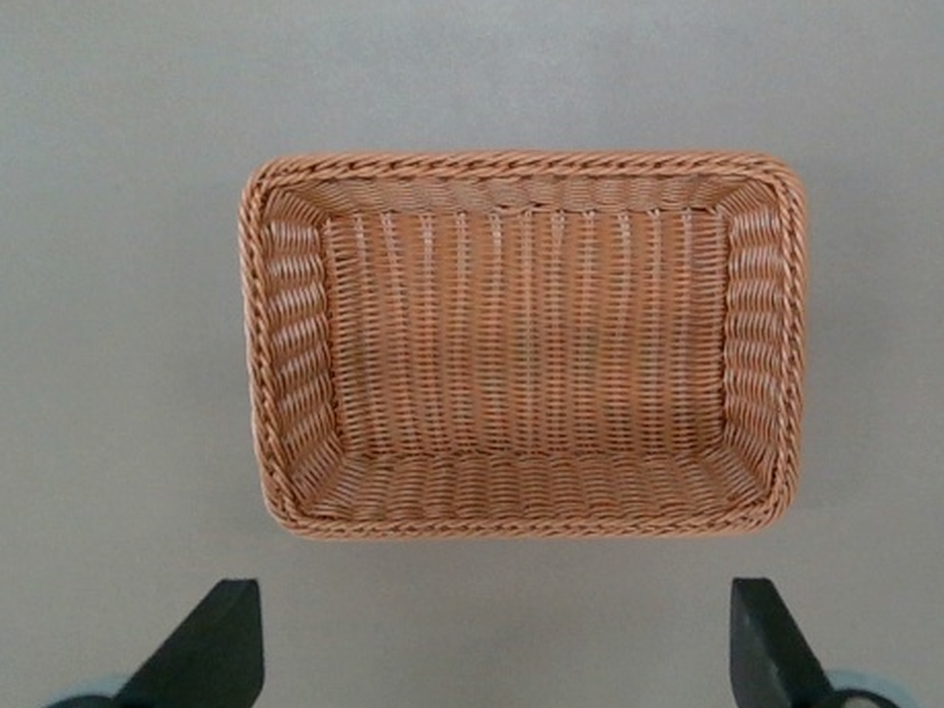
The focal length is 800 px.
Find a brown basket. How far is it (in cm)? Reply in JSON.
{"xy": [507, 343], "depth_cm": 54.5}
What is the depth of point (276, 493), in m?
0.500
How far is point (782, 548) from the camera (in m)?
0.570
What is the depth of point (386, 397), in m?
0.550
